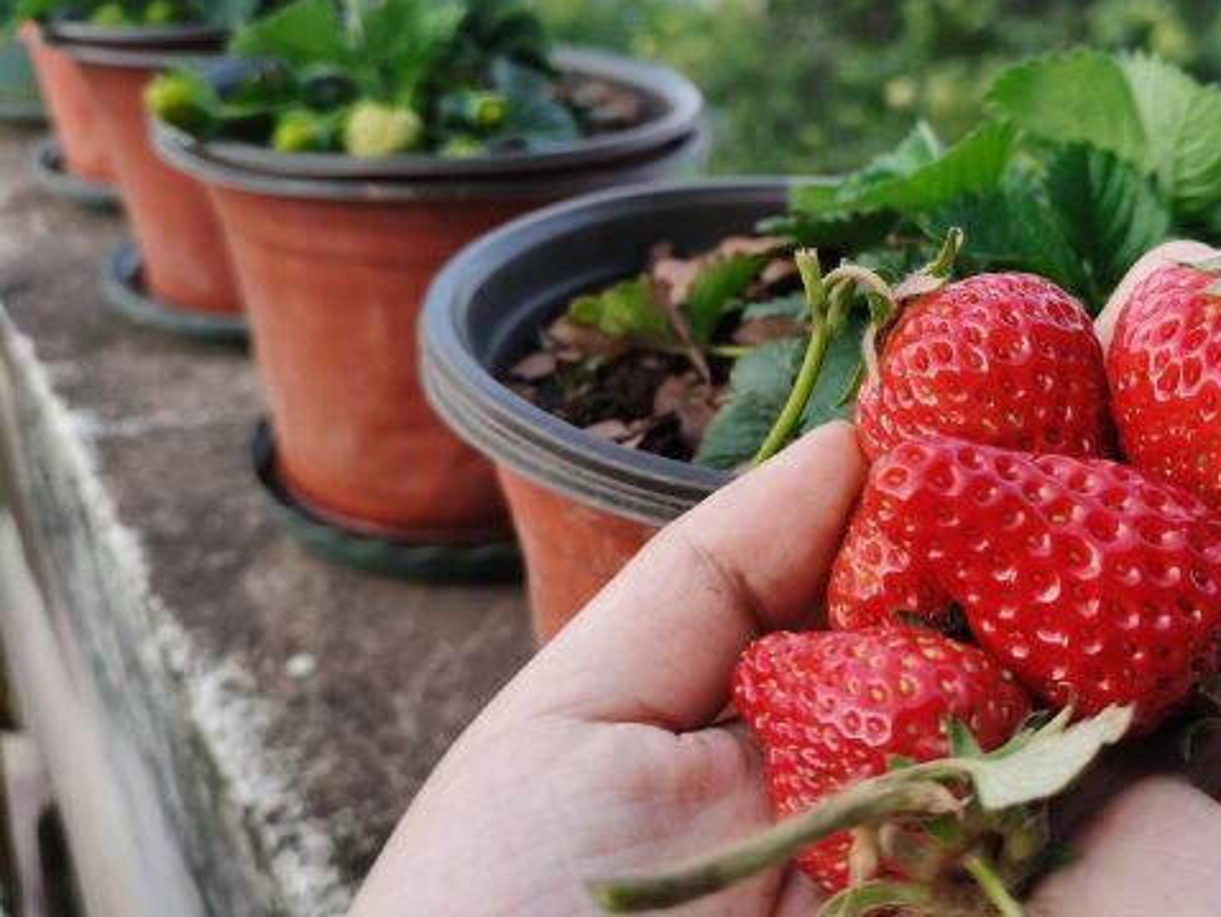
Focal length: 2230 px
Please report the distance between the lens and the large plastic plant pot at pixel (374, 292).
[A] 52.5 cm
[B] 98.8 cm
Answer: [B]
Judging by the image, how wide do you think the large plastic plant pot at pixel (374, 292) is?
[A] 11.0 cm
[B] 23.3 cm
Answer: [B]
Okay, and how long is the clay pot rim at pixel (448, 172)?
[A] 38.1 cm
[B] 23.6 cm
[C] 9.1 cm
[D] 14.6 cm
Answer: [B]
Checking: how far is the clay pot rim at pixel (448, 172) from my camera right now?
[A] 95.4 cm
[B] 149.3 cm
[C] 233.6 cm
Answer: [A]
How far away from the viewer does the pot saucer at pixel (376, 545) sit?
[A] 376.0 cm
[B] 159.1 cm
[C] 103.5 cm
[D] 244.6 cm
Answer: [C]
